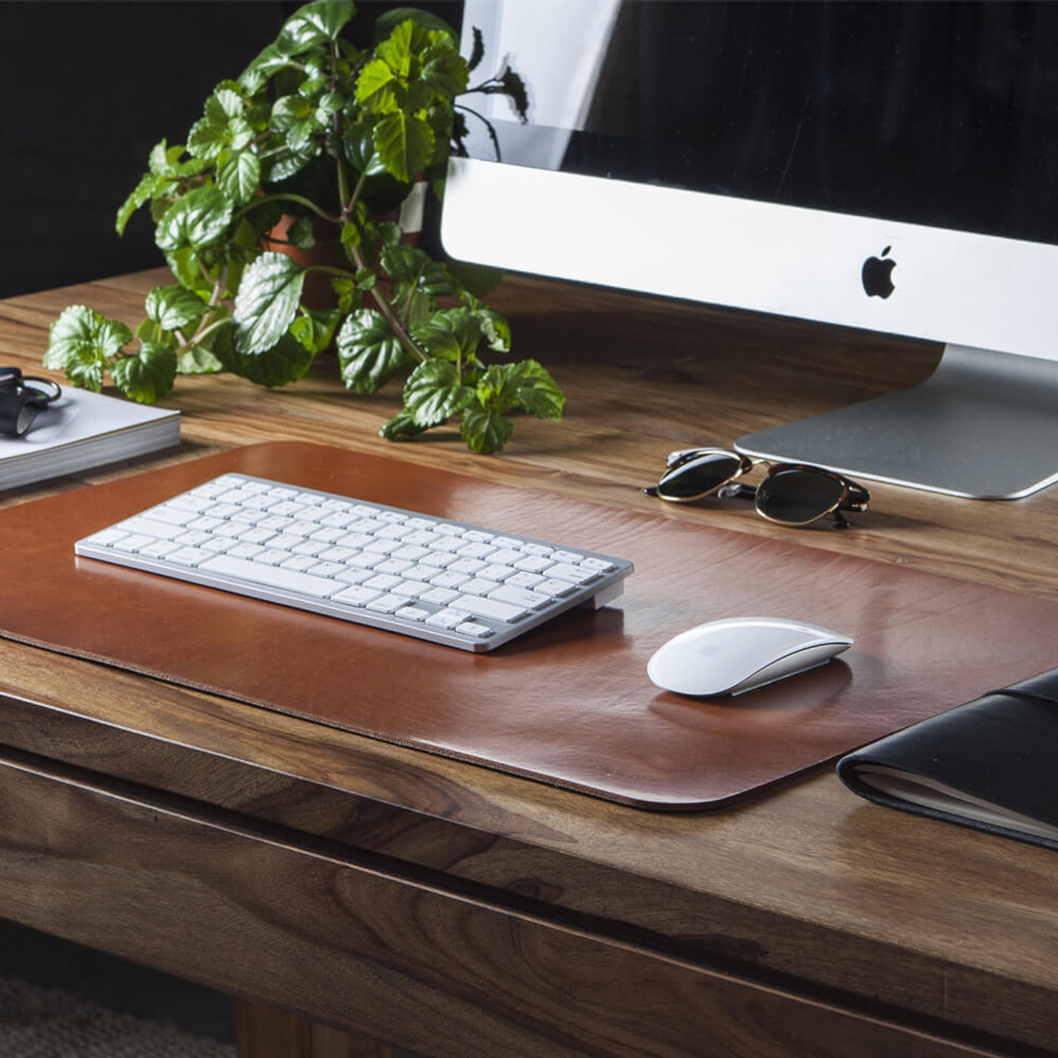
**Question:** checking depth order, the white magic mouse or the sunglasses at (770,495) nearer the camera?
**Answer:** The white magic mouse

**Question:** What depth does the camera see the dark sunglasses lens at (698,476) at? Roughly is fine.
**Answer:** About 1.5 m

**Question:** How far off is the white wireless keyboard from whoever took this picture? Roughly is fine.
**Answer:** About 1.3 m

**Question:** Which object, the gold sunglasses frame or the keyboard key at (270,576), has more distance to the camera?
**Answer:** The gold sunglasses frame

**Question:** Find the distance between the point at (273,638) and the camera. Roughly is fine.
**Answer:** About 1.2 m

